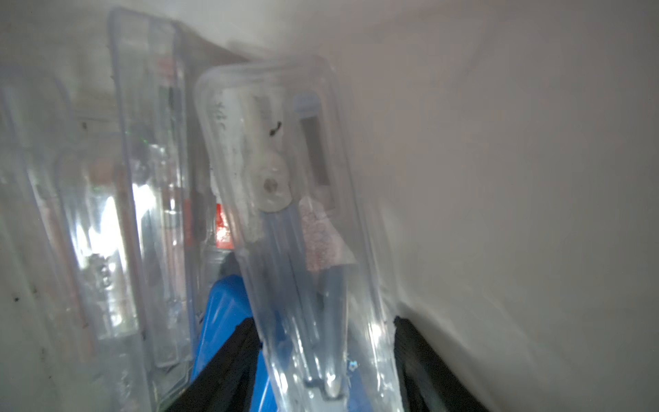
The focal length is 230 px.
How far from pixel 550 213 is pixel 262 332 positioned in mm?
122

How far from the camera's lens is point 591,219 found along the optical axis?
80mm

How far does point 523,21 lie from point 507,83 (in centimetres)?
1.7

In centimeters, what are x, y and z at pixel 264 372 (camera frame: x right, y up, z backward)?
(-2.8, -7.2, -10.4)

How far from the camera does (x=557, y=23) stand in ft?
0.236

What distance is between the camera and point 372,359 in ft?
0.361

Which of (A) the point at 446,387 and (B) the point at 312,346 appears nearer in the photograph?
(A) the point at 446,387

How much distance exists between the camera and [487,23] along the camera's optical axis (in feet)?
0.262

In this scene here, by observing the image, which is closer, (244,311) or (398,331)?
(398,331)

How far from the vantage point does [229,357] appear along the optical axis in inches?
2.84

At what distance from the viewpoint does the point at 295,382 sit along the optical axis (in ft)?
0.335

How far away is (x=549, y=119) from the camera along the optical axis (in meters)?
0.079

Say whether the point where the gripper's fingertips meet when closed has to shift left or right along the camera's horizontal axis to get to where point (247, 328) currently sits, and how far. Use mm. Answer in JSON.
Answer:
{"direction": "left", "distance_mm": 30}

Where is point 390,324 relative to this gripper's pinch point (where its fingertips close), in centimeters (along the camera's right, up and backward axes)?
(3.3, -0.9, -2.4)

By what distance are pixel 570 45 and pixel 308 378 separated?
14.9 centimetres

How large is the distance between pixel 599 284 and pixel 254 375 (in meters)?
0.133

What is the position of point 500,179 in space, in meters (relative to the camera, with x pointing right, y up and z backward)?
(0.068, 0.008, -0.090)

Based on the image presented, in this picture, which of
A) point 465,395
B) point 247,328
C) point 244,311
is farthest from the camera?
point 244,311

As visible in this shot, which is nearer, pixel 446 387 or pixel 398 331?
pixel 446 387

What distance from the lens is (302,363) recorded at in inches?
4.03

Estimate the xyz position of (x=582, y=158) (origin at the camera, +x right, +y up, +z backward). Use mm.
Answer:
(86, 14, -77)

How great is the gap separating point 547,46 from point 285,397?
157 millimetres

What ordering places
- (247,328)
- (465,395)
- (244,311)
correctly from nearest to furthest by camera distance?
(465,395)
(247,328)
(244,311)

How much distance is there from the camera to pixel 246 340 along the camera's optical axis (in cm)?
8.1

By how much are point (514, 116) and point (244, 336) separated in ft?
0.398

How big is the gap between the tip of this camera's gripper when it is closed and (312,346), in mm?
14

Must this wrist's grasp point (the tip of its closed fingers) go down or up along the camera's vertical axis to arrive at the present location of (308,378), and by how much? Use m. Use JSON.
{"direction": "down", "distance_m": 0.023}
